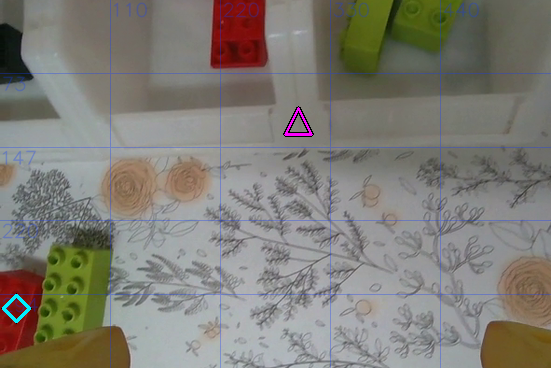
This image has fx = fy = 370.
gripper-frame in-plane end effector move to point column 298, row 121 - Left: 0.1 centimetres, up: 3.1 centimetres.
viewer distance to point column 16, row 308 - 22.8 centimetres.
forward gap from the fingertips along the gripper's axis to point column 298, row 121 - 11.7 centimetres.
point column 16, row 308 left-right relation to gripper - Left.
